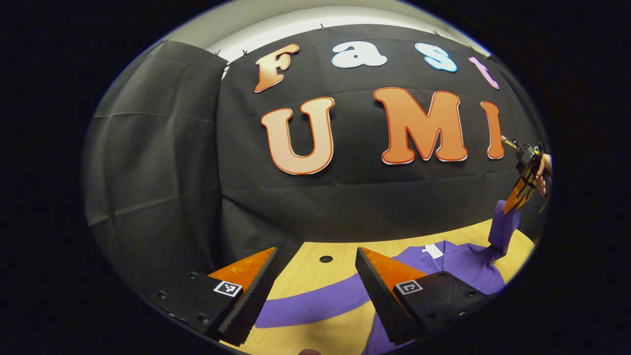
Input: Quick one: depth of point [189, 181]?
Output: Approximately 55.5 cm.
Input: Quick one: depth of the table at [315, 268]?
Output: Approximately 51.4 cm.
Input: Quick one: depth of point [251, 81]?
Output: Approximately 64.8 cm.
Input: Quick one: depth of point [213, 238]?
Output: Approximately 63.1 cm.
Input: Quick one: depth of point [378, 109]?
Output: Approximately 49.0 cm.
